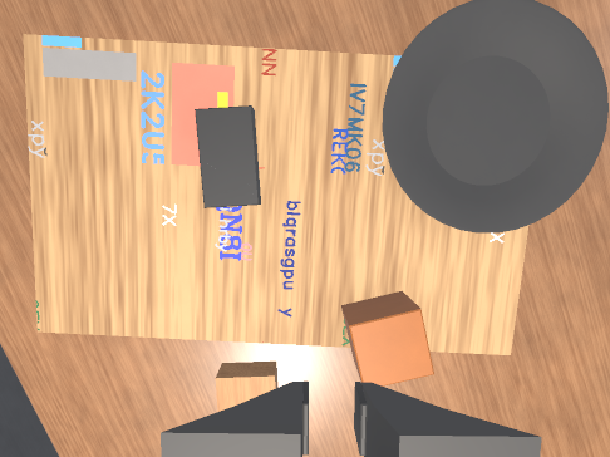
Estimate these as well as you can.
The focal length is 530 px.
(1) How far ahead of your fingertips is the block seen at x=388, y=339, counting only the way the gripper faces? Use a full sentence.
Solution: The approach depth from the fingertips to the block seen at x=388, y=339 is about 23.1 centimetres.
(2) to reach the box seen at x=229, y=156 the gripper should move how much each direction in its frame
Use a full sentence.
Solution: To touch the box seen at x=229, y=156, the robot must shift its gripper 7.2 centimetres left, 10.5 centimetres up and 27.3 centimetres forward.
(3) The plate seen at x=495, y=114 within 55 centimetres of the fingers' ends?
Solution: yes
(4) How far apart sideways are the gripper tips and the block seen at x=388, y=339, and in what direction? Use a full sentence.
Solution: The lateral offset of the block seen at x=388, y=339 from the gripper fingertips is 5.5 centimetres right.
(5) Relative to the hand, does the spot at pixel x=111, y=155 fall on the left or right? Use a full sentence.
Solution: With the gripper as reference, the spot at pixel x=111, y=155 sits to the left.
